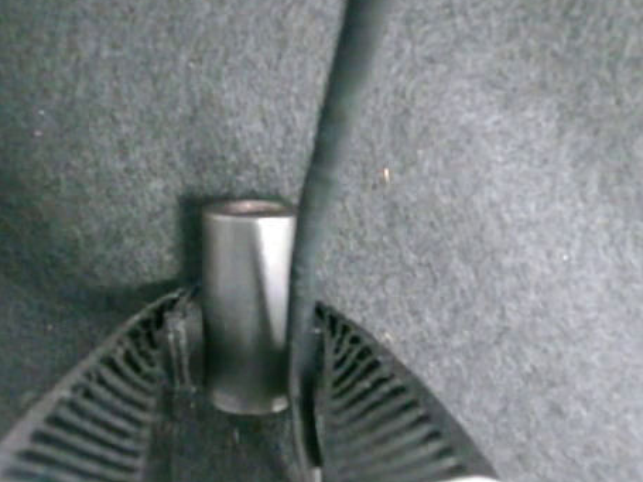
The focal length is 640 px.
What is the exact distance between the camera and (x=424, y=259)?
0.496 ft

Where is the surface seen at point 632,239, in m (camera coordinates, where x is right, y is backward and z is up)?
(0.071, -0.151, 0.000)

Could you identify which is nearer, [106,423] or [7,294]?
[106,423]

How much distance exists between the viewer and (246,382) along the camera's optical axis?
0.123 meters

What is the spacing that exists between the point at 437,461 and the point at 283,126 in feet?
0.246

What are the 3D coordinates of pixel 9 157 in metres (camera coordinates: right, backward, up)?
(-0.067, -0.133, 0.018)

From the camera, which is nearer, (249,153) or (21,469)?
(21,469)

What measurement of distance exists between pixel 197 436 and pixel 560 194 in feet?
0.328

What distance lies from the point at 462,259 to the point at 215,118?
0.066 meters

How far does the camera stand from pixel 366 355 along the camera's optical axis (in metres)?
0.111

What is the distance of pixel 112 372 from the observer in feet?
0.327

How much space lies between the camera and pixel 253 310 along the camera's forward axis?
0.392 feet

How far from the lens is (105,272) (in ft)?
0.454

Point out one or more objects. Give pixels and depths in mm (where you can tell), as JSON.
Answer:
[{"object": "thin black cable", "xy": [348, 92]}, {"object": "grey sleeve", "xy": [246, 290], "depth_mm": 119}]

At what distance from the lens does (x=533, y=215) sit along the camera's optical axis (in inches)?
5.89

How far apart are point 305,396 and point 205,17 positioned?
0.261 feet

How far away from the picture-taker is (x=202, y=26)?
131 mm
